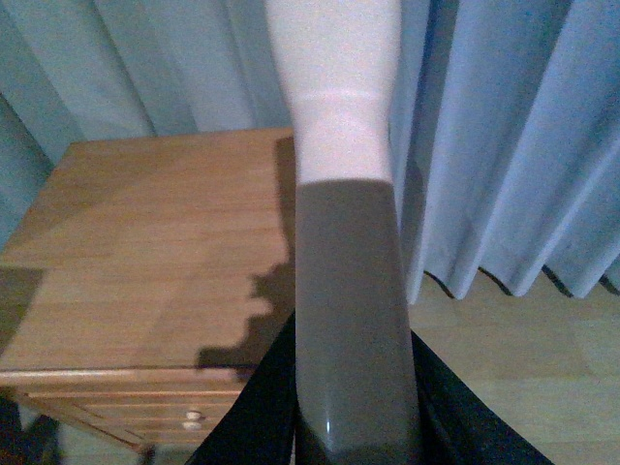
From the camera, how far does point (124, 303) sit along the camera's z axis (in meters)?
0.432

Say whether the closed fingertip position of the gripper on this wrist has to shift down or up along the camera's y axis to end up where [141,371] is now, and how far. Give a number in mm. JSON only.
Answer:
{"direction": "down", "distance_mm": 114}

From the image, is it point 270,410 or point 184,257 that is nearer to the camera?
point 270,410

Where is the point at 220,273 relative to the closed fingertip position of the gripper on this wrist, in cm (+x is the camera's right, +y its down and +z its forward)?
(-11.1, 2.0, 34.4)

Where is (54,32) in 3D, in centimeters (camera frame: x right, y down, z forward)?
(-33.3, -26.7, 49.9)

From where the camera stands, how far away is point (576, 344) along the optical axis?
2.920ft

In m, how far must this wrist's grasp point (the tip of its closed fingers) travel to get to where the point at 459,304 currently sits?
0.974

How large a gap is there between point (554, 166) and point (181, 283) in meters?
0.642

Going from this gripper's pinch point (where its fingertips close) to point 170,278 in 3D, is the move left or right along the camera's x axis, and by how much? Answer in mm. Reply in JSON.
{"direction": "left", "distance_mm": 170}

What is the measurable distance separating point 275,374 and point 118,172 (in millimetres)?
592

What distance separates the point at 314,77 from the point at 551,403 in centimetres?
96.0

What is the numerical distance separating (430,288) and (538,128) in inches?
21.60

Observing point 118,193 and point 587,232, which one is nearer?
point 118,193

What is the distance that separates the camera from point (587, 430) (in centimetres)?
76.7

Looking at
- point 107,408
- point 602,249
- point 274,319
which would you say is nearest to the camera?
point 274,319

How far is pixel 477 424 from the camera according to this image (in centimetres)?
6.3

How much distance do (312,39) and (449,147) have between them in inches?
22.35

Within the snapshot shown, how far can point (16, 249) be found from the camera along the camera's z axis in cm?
49.6

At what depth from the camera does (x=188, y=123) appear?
0.651 meters

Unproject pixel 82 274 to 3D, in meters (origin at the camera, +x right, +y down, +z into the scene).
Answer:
(-0.273, 0.046, 0.461)

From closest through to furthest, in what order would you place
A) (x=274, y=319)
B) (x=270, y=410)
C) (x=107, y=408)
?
(x=270, y=410), (x=274, y=319), (x=107, y=408)

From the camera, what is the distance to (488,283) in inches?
39.92

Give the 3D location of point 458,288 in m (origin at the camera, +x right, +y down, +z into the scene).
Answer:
(0.343, 0.119, 0.886)

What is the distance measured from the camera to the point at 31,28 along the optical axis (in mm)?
496

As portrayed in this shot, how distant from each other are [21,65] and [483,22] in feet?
2.054

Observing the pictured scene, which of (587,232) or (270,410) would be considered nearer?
(270,410)

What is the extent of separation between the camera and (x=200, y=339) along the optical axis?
0.397 meters
